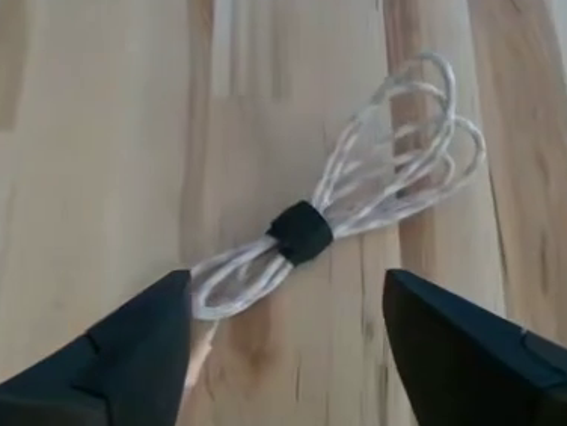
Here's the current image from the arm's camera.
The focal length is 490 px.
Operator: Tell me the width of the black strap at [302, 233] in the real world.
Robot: 2.3 cm
